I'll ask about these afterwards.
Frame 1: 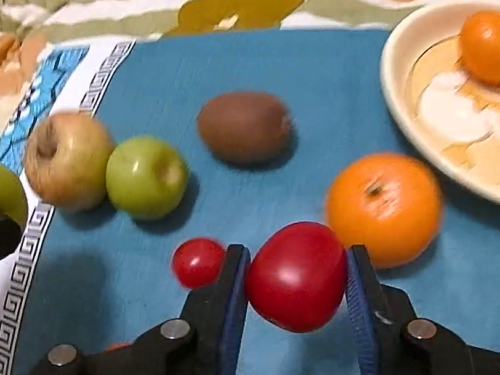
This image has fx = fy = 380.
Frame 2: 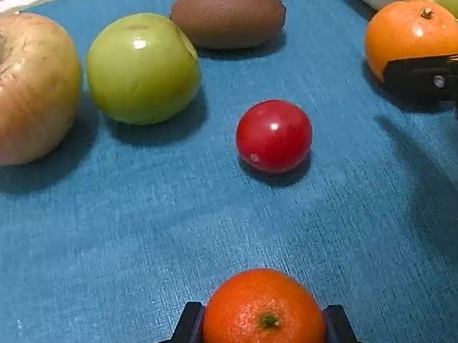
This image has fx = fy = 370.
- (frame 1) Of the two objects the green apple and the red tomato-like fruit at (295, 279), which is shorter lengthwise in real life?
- The red tomato-like fruit
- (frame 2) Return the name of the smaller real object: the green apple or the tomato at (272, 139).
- The tomato
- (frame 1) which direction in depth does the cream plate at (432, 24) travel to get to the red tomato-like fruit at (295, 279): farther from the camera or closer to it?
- Closer
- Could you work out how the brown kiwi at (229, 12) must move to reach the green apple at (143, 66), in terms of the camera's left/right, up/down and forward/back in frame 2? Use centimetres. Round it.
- Left: 3 cm / down: 5 cm / back: 4 cm
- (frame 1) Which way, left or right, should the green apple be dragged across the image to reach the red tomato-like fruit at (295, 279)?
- Right
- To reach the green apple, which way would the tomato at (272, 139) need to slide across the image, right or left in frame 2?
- Left
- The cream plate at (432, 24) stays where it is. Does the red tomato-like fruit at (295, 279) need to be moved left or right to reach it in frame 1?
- Right
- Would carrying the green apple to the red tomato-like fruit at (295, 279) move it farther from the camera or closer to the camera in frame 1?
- Closer
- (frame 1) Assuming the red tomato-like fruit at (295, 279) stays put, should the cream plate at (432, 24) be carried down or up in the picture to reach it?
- Down
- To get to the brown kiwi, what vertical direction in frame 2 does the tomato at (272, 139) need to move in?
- Up
